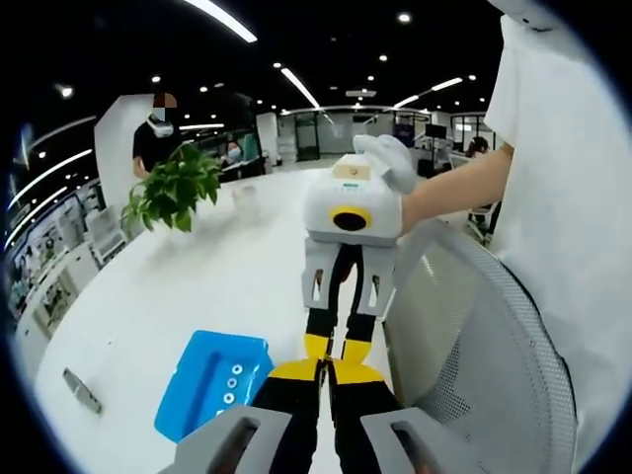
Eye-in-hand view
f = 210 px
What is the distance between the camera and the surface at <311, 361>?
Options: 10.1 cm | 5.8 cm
10.1 cm
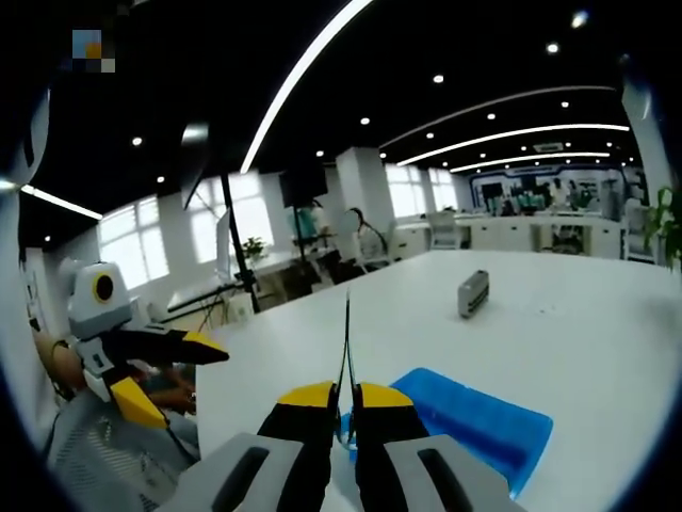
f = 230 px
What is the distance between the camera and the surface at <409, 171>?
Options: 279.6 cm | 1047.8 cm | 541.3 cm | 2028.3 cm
541.3 cm
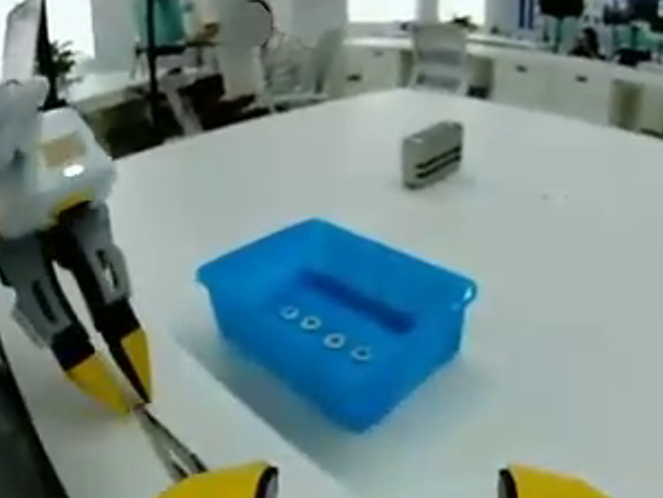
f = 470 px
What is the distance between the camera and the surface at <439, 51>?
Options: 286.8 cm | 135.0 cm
286.8 cm
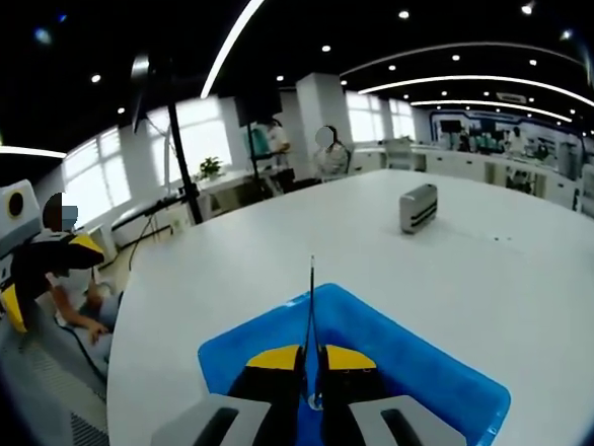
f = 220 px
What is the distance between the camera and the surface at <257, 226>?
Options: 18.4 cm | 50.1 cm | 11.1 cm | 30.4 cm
50.1 cm
